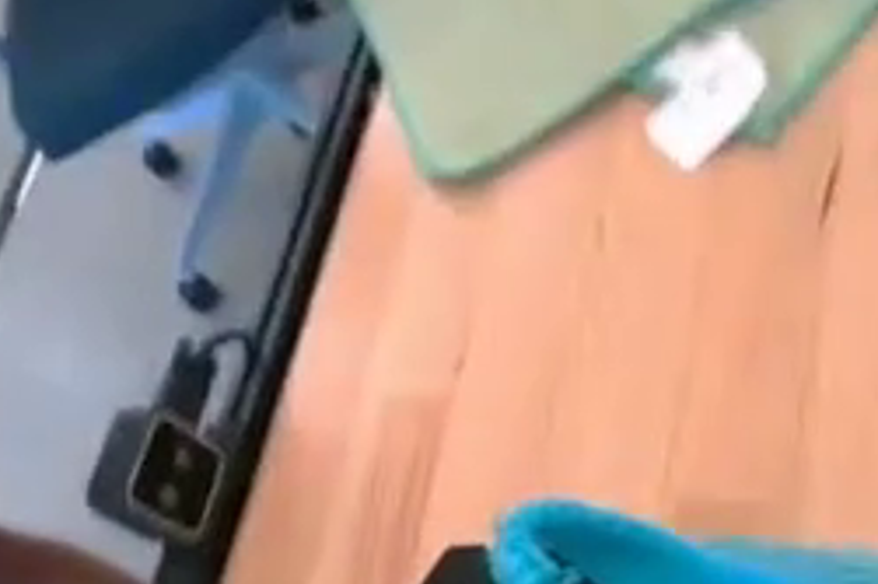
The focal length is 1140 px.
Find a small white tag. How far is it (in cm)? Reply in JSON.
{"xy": [718, 75], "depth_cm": 45.8}
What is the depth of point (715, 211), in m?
0.437
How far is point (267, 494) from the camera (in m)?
0.493
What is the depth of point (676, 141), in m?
0.460
